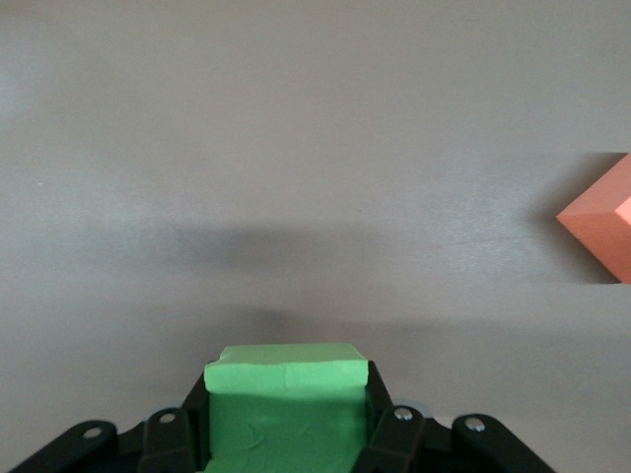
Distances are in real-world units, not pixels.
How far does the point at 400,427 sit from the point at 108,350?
0.258 m

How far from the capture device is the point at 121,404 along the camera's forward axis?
286mm

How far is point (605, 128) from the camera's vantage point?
0.245 m

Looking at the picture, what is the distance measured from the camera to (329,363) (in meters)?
0.131

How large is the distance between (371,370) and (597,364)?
0.193m

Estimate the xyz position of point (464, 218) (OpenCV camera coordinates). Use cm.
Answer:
(9.9, -1.3, 25.6)

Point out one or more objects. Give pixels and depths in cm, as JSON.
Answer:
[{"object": "green block", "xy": [287, 393], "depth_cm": 12.9}]

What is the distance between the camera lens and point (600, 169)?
0.245 m

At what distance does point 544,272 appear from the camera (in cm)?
24.9

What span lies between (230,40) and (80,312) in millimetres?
234

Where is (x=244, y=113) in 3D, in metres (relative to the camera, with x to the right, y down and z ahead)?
(-0.053, -0.090, 0.275)

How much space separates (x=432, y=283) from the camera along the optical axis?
0.848ft

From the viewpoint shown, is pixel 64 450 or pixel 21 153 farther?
pixel 21 153

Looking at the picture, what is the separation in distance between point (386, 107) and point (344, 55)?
1.88 inches

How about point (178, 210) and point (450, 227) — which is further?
point (178, 210)

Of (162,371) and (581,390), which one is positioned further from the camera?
(162,371)

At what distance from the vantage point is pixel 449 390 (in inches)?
10.11

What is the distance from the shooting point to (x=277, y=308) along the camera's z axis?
272 millimetres
